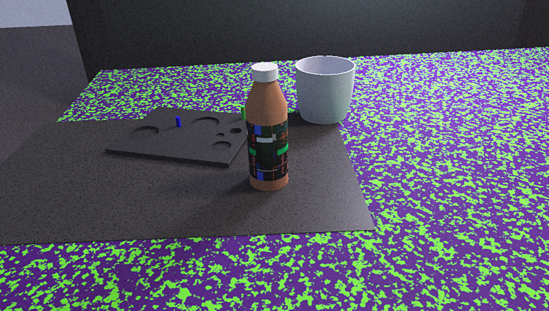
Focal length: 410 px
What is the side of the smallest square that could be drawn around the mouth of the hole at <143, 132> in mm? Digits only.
49
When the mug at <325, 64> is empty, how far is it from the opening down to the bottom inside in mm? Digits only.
86
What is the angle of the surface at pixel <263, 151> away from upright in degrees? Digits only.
0
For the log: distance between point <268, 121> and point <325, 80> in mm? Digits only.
197
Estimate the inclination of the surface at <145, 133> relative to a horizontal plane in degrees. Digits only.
0
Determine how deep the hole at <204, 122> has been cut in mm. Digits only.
5
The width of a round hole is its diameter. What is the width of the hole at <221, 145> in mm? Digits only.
30
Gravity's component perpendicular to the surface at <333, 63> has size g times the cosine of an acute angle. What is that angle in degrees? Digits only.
90
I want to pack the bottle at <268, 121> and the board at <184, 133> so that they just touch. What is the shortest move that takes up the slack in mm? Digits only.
38
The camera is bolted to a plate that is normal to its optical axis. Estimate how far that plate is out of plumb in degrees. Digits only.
31
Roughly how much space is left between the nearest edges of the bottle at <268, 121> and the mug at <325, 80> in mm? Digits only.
147
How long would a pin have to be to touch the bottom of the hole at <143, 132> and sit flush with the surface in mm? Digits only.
6
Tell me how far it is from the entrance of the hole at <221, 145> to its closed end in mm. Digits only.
4
